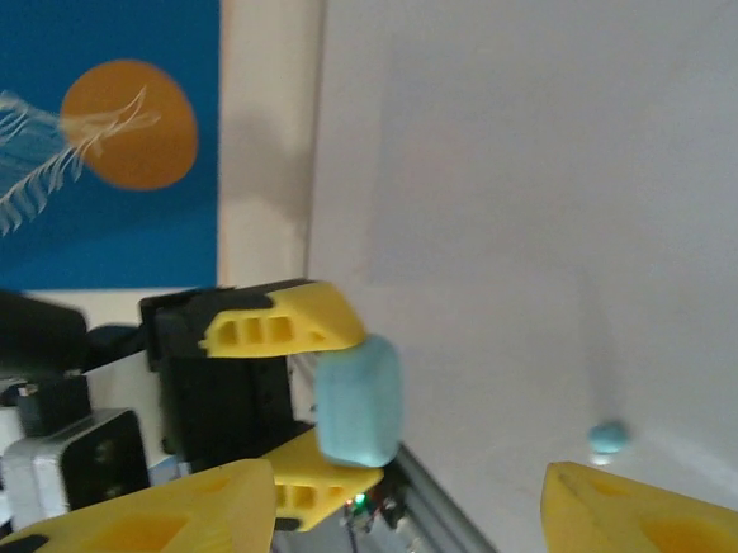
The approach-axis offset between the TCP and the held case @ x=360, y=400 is 86 millimeters.
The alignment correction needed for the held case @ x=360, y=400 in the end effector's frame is 18 millimeters to the left and 46 millimeters down.
